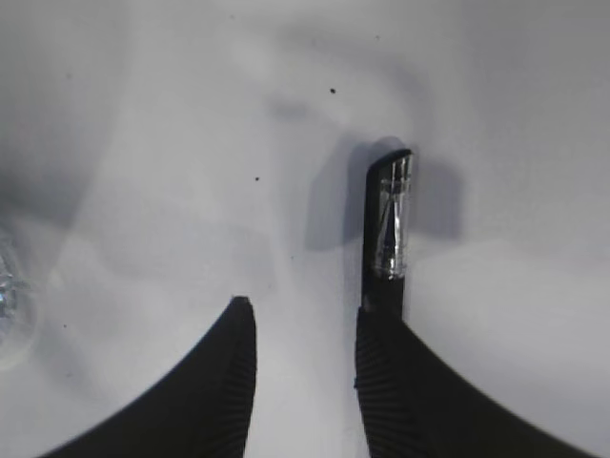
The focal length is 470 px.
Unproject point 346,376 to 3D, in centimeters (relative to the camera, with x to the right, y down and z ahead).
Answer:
(1.3, 5.6, 15.9)

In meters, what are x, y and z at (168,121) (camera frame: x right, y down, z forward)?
(-0.044, -0.028, 0.148)

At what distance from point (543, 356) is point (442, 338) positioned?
3.1 cm

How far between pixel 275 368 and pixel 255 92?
0.09m

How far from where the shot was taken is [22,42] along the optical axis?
0.487ft

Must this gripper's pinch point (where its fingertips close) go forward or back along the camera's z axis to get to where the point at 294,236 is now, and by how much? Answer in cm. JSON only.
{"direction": "forward", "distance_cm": 3.0}

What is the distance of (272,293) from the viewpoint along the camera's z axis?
0.16m

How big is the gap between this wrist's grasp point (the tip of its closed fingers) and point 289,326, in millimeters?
40

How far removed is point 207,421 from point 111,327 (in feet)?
0.38

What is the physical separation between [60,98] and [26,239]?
5.1cm

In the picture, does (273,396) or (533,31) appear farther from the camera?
(273,396)

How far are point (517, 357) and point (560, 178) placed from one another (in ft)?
0.19

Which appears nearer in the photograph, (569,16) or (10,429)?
(569,16)

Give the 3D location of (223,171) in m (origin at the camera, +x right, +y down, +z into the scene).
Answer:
(-0.027, -0.013, 0.149)

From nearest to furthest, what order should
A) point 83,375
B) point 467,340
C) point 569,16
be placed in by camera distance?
1. point 569,16
2. point 467,340
3. point 83,375

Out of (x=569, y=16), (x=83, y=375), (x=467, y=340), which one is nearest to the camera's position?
(x=569, y=16)

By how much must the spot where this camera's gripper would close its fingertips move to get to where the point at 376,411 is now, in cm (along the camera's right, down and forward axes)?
(1.5, 1.5, -2.5)

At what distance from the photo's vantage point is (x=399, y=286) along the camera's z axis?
145 mm

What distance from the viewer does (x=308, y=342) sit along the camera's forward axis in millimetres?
158

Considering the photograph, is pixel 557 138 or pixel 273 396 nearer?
pixel 557 138

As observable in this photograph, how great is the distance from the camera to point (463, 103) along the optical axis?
0.14 m

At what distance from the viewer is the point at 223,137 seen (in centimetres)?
14.7

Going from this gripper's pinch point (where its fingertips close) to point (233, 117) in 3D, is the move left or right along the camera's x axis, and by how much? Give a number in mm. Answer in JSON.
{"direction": "left", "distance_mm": 22}

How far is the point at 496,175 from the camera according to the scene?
0.14 meters

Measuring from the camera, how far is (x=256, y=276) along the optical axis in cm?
15.6

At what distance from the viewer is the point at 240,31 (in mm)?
139
